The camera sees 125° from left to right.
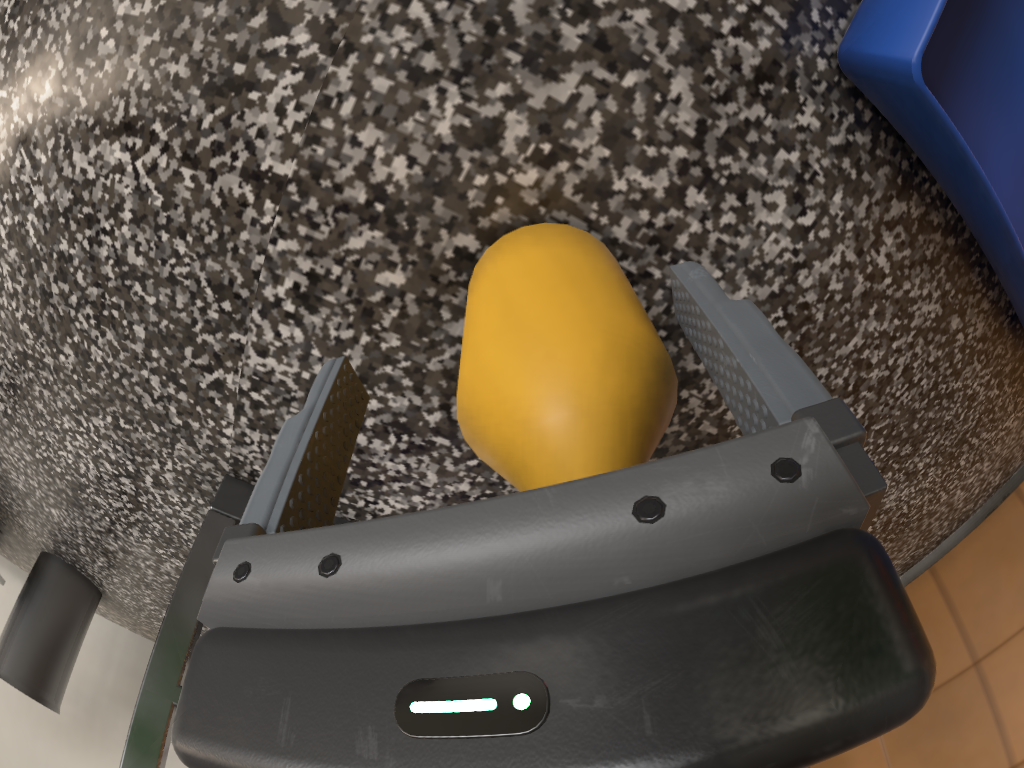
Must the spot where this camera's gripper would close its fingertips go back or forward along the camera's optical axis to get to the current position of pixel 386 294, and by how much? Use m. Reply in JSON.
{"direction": "forward", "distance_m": 0.042}

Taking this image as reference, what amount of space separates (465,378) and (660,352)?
0.170 ft

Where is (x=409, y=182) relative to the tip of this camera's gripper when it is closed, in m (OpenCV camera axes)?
(-0.038, -0.061, 0.013)

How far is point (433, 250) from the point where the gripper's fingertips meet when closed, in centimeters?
5.8

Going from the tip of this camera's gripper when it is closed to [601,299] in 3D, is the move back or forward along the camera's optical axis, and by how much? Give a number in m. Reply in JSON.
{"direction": "back", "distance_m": 0.033}

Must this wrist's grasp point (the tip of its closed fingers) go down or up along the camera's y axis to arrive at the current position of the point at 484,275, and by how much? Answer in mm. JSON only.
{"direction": "up", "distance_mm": 21}

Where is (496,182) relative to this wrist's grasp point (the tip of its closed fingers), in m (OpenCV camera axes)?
(-0.005, -0.061, 0.015)

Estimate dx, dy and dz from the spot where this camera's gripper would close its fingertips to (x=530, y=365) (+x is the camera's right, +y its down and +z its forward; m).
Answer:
(0.006, 0.012, -0.042)

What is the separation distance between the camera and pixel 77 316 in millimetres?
189

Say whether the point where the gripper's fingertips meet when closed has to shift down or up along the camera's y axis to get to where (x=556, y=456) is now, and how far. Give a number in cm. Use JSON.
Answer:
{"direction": "down", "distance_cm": 3.2}

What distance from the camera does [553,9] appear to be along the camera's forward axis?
0.421 ft

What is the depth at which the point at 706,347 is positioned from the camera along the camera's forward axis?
12.1cm

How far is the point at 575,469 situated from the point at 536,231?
0.097m

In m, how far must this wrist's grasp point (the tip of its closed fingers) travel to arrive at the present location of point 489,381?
0.040

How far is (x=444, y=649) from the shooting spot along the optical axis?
0.171 feet

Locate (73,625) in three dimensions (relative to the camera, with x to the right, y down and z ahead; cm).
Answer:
(-55.0, 30.3, 35.0)

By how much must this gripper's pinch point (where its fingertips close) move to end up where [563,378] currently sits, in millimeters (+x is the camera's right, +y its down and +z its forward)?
(13, 15, -45)

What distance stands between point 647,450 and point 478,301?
7.0cm

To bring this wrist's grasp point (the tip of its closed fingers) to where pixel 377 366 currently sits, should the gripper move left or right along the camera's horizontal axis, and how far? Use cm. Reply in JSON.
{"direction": "left", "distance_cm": 6.3}

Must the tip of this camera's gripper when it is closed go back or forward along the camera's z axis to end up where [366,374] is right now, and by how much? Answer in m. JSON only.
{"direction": "forward", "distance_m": 0.068}
